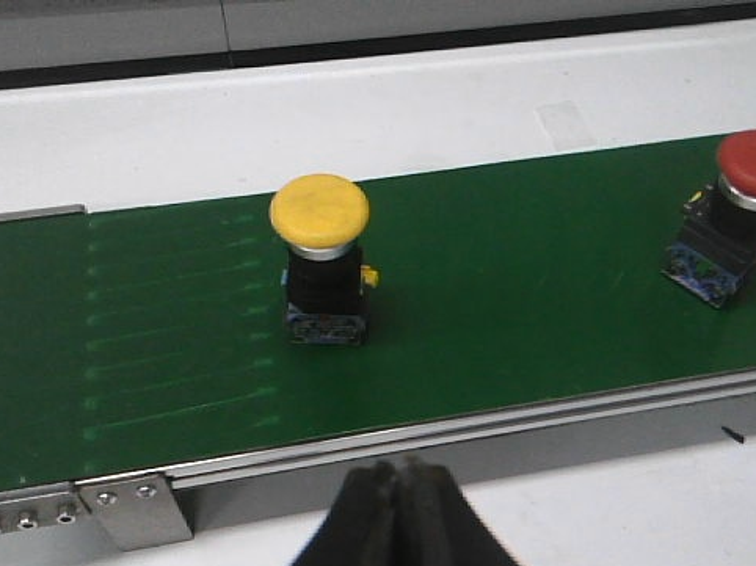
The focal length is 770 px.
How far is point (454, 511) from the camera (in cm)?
10.0
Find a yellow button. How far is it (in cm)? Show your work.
Pixel: (320, 210)
Edges: (270, 211), (367, 211)
Span in the image = 367 − 270 = 97 px
Actual span ≈ 3.7 cm
Depth = focal length × actual span ÷ span in the image = 770 × 3.7 ÷ 97 = 29.4 cm
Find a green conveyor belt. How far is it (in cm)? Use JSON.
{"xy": [104, 344], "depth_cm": 34.6}
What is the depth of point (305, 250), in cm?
29.2
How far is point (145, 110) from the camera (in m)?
0.539
